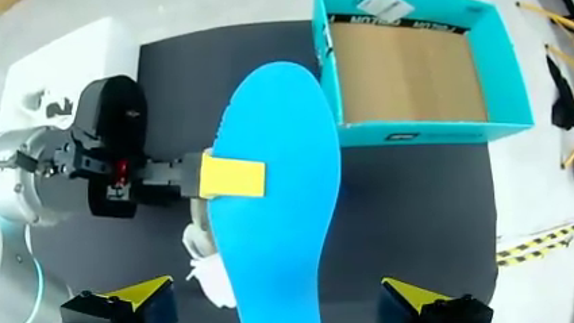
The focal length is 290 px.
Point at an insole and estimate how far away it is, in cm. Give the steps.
Location: (277, 243)
Opposite edges: (210, 227), (328, 227)
Size in the image = 328 - 210 = 118 px
Real size ~ 7.8 cm
Distance from the camera = focal length * real size / size in the image = 290 * 7.8 / 118 = 19.2 cm
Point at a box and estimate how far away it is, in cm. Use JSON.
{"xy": [419, 66], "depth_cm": 53.9}
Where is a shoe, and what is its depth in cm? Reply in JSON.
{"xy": [207, 270], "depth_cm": 47.1}
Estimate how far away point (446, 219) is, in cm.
52.1
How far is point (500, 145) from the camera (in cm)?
126.5
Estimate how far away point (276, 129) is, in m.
0.191
